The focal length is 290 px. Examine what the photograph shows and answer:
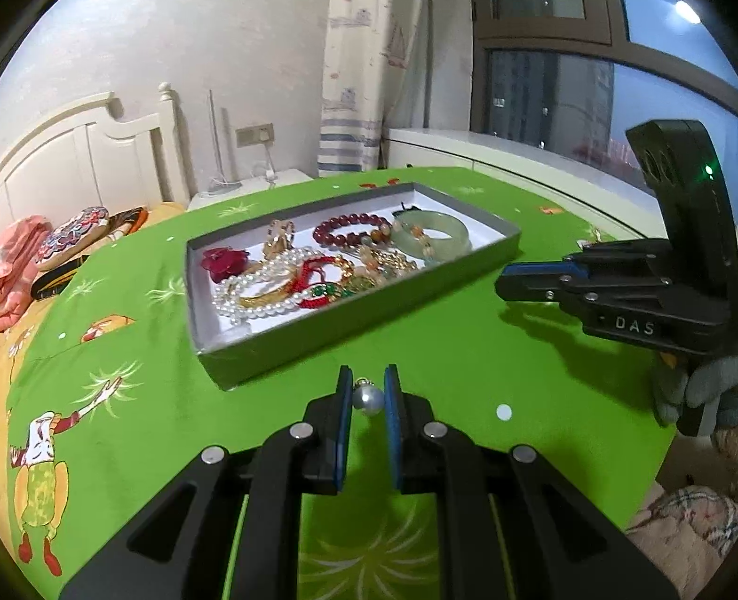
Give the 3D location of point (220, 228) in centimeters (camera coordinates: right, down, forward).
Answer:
(-15.0, -7.2, 26.1)

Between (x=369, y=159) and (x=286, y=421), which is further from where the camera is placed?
(x=369, y=159)

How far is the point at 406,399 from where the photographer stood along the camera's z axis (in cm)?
9.9

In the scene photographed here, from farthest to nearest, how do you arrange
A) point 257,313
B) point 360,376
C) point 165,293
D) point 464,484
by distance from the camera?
1. point 165,293
2. point 257,313
3. point 360,376
4. point 464,484

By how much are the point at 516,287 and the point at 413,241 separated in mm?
117

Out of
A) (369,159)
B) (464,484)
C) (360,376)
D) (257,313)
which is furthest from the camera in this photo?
(369,159)

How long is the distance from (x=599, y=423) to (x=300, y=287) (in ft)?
0.78

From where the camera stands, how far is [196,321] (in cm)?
16.7

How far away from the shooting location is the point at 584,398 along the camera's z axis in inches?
5.59

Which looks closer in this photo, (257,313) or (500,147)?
(257,313)

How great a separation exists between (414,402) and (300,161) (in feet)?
4.68

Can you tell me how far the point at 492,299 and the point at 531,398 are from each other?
3.72 inches

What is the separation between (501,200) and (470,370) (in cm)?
36.3

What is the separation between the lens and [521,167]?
1.569ft

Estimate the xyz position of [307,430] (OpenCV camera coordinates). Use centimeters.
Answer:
(-1.8, 3.9, 7.9)

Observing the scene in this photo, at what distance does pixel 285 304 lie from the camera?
0.21 metres

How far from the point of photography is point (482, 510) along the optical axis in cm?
4.8

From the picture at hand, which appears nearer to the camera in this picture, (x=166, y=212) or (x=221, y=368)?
(x=221, y=368)

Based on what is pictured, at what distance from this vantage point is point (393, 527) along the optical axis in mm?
98

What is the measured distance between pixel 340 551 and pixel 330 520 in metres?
0.02

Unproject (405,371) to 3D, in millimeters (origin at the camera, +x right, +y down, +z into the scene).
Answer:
(22, 42, 168)

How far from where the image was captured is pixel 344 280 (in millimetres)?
227

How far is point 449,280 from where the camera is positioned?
0.22m
